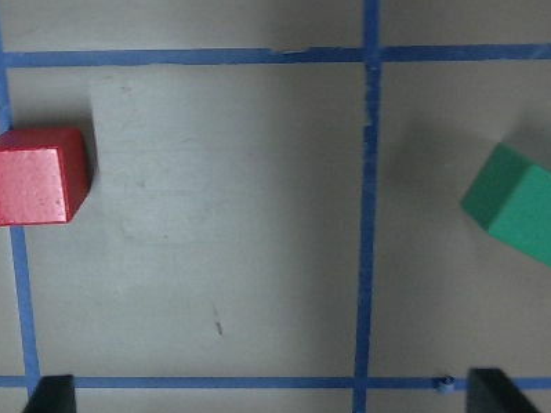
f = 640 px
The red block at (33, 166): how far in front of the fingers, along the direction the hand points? 22.1 cm along the approach axis.
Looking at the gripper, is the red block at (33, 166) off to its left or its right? Left, as far as I can tell.
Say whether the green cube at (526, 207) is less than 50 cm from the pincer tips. yes
